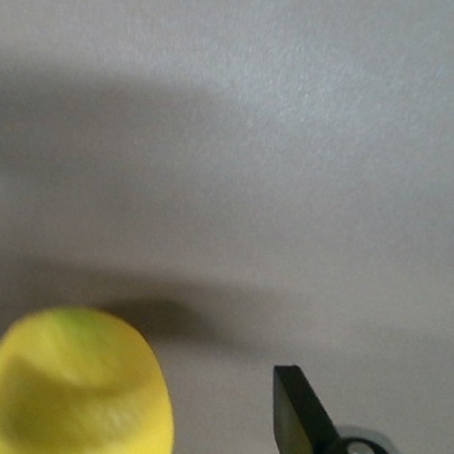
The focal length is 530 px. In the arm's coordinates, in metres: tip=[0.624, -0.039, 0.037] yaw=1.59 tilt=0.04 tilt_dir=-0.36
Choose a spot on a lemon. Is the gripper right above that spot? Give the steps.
Lemon: pixel (75, 411)
Spot straight below the gripper: (120, 374)
Offset right in the image ≈ -0.010 m
Offset up in the image ≈ 0.005 m, ignoring height (the point only appears below the landing spot because of the viewpoint)
Image right, in the arm's axes = (cos(yaw), sin(yaw)) = (cos(1.59), sin(1.59)) = (-0.019, 1.000)
Image up, in the arm's axes = (-sin(yaw), cos(yaw)) = (-1.000, -0.019)
Move = offset right × image right + offset up × image up = -0.010 × (-0.019, 1.000) + 0.005 × (-1.000, -0.019) = (-0.005, -0.010) m
Goal = tip + move = (0.624, -0.039) + (-0.005, -0.010) = (0.619, -0.049) m
Length of the move = √((-0.005)² + (-0.010)²) = 0.011 m
Lined up (within 0.02 m)? 0.011 < 0.02, so yes
